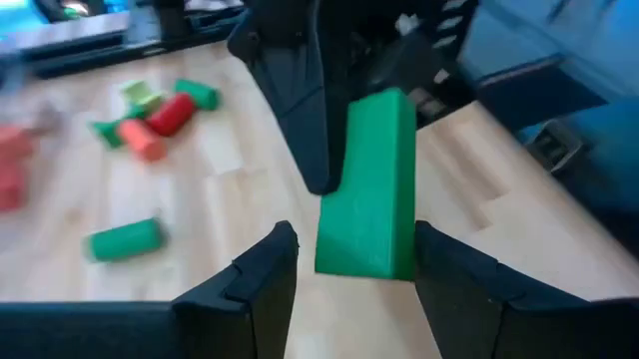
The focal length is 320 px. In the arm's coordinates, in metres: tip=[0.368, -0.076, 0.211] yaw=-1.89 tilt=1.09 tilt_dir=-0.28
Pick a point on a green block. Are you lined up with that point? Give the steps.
Green block: pixel (369, 184)
Where the gripper would land if it went straight down: (352, 238)
Error right in the picture ≈ 0.007 m
Error up in the picture ≈ 0.009 m
Picture right, in the arm's axes = (cos(yaw), sin(yaw)) = (cos(-1.89), sin(-1.89)) = (-0.314, -0.949)
Picture up, in the arm's axes = (-sin(yaw), cos(yaw)) = (0.949, -0.314)
Move = error right · picture right + error up · picture up = 0.007 · (-0.314, -0.949) + 0.009 · (0.949, -0.314) = (0.006, -0.009) m
Target = tip + move = (0.368, -0.076) + (0.006, -0.009) = (0.374, -0.085) m
Distance to move = √(0.006² + (-0.009)²) = 0.011 m
Lined up (within 0.02 m)? 0.011 < 0.02, so yes
